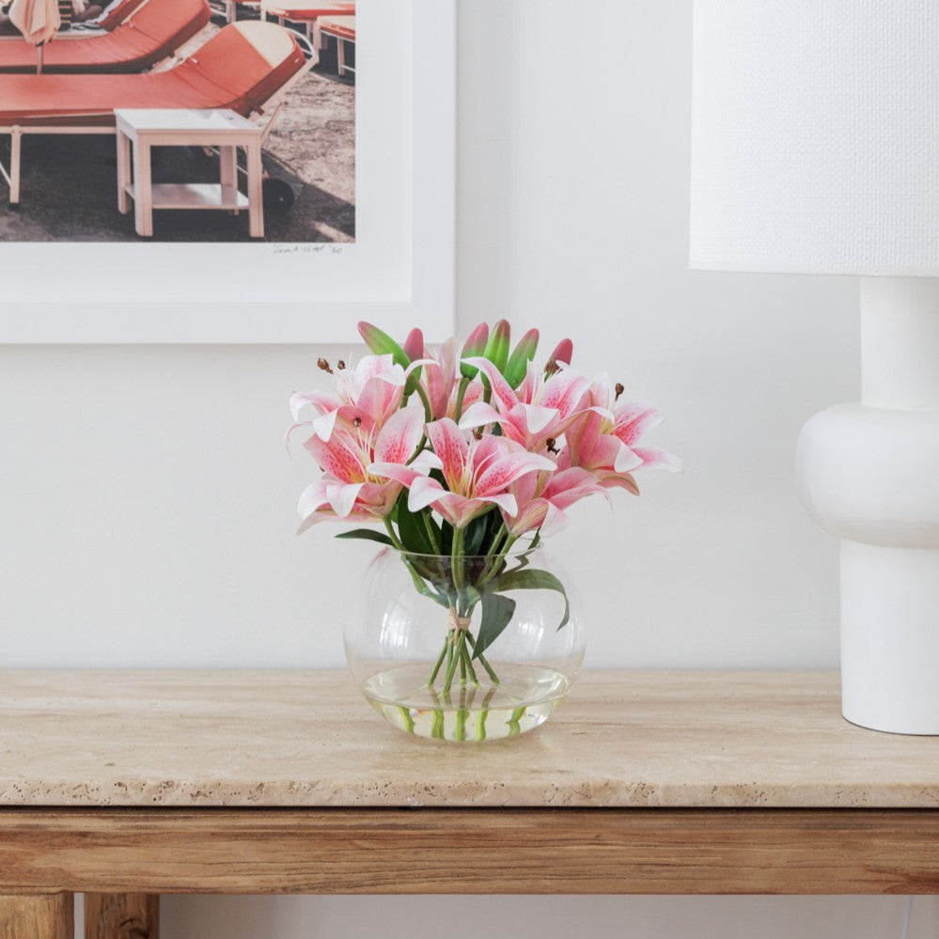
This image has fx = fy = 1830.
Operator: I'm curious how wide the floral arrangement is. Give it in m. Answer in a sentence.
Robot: Edge to edge, the floral arrangement spans 0.27 metres.
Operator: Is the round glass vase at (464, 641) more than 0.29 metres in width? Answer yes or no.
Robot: No.
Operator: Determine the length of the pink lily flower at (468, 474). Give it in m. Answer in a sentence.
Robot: At full length, the pink lily flower at (468, 474) measures close to 0.13 metres.
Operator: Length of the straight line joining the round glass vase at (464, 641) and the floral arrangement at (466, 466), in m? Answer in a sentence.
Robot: The direct distance between the round glass vase at (464, 641) and the floral arrangement at (466, 466) works out to 0.14 metres.
